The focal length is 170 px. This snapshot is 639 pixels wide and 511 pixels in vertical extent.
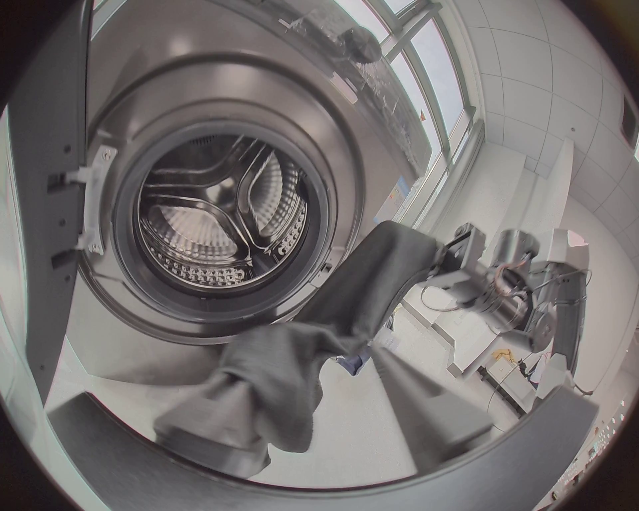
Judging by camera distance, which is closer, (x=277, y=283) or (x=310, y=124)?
(x=310, y=124)

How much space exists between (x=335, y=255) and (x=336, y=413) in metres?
0.601

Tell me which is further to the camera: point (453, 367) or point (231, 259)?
point (453, 367)

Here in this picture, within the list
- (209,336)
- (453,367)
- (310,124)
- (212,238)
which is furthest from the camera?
(453,367)

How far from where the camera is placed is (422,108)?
112.7 centimetres

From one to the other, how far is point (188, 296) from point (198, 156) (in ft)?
1.107

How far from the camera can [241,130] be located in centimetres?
15.4

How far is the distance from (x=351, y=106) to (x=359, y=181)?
0.393 ft

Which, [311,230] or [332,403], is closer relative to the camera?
[311,230]

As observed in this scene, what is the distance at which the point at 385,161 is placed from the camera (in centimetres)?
27.3

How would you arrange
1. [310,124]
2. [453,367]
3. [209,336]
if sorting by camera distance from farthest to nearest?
[453,367] → [209,336] → [310,124]

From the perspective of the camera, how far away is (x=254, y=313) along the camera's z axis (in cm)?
31.5

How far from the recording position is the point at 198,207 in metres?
0.405

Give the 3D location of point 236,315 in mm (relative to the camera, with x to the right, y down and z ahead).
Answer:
(-156, 115, 296)

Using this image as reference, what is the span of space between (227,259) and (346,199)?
441mm

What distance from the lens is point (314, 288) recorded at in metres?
0.375

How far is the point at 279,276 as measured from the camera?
365mm

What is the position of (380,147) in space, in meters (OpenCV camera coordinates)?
(0.103, -0.179, 0.250)

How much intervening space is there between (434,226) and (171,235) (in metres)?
2.342

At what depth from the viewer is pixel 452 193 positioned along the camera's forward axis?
1700 millimetres

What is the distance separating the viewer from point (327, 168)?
24.3 cm

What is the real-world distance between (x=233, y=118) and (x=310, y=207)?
185 millimetres

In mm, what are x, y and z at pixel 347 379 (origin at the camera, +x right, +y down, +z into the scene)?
(131, 572, 683)
